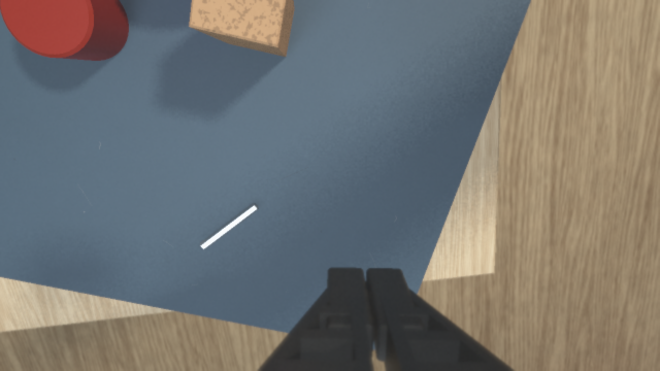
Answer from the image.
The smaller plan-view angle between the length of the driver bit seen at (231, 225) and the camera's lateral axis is 37°.
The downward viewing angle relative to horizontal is 73°.
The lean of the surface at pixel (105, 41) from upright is 0°.
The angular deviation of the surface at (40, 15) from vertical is 90°.
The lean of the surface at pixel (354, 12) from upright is 90°.
